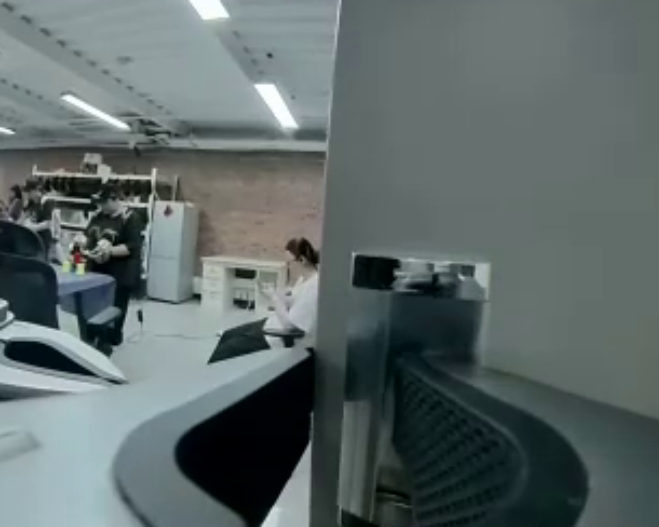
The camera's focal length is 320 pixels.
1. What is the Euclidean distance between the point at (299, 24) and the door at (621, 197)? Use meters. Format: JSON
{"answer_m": 2.84}
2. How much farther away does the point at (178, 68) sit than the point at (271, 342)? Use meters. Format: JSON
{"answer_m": 0.90}
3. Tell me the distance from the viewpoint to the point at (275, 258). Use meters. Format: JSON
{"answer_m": 5.04}
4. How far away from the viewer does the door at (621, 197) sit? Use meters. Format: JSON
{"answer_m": 0.07}
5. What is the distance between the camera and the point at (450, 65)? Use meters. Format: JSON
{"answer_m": 0.09}
